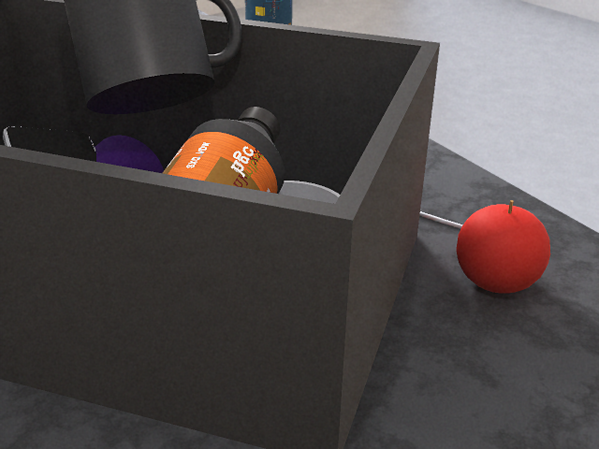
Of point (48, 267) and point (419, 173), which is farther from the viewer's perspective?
point (419, 173)

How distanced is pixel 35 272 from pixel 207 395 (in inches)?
4.80

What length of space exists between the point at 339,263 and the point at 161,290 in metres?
0.106

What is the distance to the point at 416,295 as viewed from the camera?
1.946 ft

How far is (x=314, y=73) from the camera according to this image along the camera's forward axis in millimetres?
602

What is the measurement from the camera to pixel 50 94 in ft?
2.263

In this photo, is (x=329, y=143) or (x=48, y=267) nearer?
(x=48, y=267)

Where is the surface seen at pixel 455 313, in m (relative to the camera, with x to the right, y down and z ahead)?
(0.115, 0.066, 0.575)

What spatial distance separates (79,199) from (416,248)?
32.2 cm

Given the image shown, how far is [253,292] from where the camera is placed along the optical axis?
403 mm

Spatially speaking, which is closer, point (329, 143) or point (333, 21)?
point (329, 143)

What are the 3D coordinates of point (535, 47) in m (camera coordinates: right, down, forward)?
(1.051, -0.789, 3.459)

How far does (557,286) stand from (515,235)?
7.6 centimetres

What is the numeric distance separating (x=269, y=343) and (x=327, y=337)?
1.37 inches

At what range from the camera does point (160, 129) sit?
673 millimetres

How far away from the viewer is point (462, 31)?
362.6 cm

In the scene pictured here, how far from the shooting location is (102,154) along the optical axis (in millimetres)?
621

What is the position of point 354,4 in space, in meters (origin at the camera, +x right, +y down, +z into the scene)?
(0.279, -1.121, 3.956)

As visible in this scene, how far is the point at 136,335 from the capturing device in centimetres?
44.7

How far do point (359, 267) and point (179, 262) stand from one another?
0.095 metres

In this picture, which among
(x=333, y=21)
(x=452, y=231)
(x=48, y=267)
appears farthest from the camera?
(x=333, y=21)

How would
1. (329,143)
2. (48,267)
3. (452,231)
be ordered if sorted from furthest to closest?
(452,231) → (329,143) → (48,267)

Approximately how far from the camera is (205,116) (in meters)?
0.652
